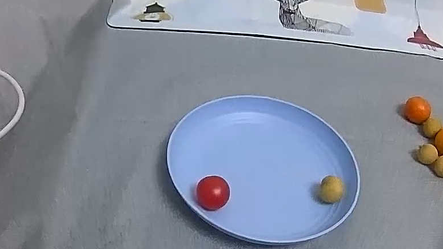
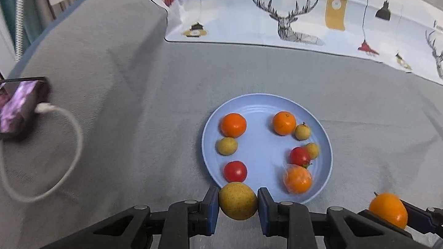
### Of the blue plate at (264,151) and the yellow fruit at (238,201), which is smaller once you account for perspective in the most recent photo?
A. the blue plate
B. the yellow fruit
B. the yellow fruit

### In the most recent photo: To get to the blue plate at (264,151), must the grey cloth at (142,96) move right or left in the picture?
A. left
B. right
B. right

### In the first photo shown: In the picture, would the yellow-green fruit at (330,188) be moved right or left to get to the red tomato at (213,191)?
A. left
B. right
A. left

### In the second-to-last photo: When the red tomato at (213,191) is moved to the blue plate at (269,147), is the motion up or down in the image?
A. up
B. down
A. up

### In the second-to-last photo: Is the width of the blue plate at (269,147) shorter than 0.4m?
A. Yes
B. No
A. Yes

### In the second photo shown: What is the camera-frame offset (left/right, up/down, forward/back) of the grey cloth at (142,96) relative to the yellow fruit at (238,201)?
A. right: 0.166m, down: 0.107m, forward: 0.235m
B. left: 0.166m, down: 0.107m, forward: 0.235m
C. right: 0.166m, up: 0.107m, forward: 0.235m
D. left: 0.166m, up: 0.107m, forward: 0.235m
D. left: 0.166m, up: 0.107m, forward: 0.235m

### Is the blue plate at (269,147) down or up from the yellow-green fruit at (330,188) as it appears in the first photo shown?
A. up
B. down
A. up

